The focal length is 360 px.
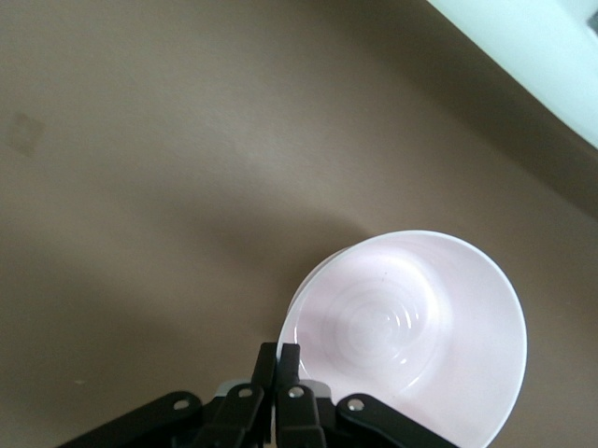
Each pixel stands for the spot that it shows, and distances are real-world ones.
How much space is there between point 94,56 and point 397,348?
307 millimetres

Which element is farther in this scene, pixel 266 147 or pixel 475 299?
pixel 266 147

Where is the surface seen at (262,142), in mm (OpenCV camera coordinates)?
(-33, -71, 300)

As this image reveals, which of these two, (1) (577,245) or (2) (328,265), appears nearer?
(2) (328,265)

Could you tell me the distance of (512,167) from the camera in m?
0.32

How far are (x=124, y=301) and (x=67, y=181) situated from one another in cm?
10.9

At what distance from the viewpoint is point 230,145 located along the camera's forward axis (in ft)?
0.98

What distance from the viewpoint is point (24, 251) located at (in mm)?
295

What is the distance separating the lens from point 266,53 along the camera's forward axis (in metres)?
0.29

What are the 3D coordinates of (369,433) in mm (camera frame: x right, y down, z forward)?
(18, 56, 98)

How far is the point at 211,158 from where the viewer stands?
11.73 inches

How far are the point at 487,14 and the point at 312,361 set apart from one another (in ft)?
1.04

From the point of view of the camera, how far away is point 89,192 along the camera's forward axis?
0.29 metres

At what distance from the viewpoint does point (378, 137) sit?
0.31 m

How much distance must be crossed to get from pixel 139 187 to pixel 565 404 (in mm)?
442

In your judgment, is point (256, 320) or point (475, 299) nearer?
point (475, 299)

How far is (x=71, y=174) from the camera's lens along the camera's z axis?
11.44 inches

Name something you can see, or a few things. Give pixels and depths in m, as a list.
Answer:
- pink bowl (411, 336): 0.208 m
